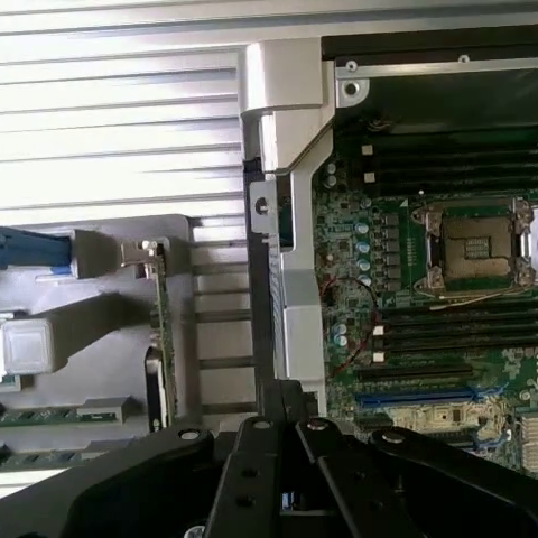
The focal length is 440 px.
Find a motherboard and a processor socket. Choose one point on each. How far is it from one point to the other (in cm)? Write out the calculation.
Motherboard: at (460, 243), depth ≈ 34.3 cm
Processor socket: at (476, 257), depth ≈ 34.3 cm
Difference in the image plane ≈ 1.7 cm
Depth difference = 34.3 − 34.3 = 0.0 cm
Total distance = √(difference in the image plane² + depth difference²) = √(1.7² + 0.0²) = 1.7 cm
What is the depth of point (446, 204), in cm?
34.2
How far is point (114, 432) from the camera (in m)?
0.368
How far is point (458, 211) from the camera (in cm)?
34.3
